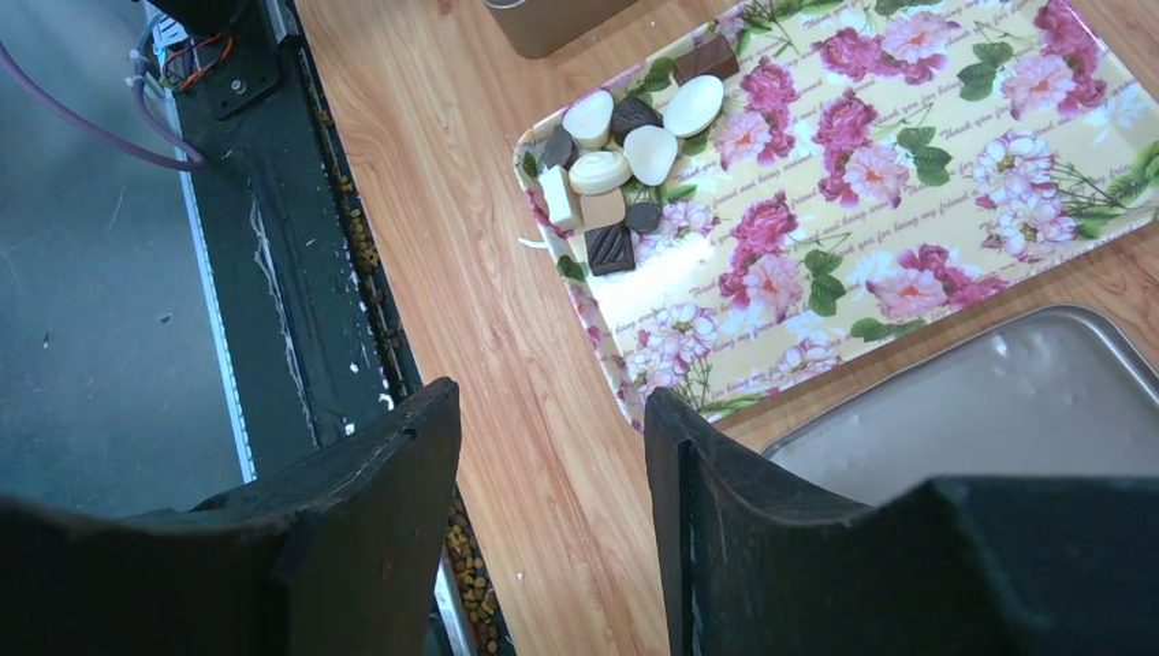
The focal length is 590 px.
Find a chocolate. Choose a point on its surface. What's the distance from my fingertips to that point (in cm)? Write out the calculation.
Where the fingertips would meet: at (550, 395), depth ≈ 14.9 cm
Chocolate: at (710, 60), depth ≈ 34.7 cm
Ahead = object depth - fingertip depth = 34.7 - 14.9 = 19.8 cm
Right of the fingertips ≈ 8.7 cm
Down from the fingertips ≈ -17.5 cm
Total distance = √(ahead² + right² + down²) = √(19.8² + 8.7² + (-17.5)²) = 27.8 cm
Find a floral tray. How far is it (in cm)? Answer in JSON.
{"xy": [923, 157], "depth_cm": 31.2}
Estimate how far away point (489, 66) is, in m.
0.412
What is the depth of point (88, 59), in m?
0.545
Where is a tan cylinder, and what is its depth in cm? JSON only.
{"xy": [541, 30], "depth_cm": 37.5}
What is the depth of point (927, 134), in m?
0.313
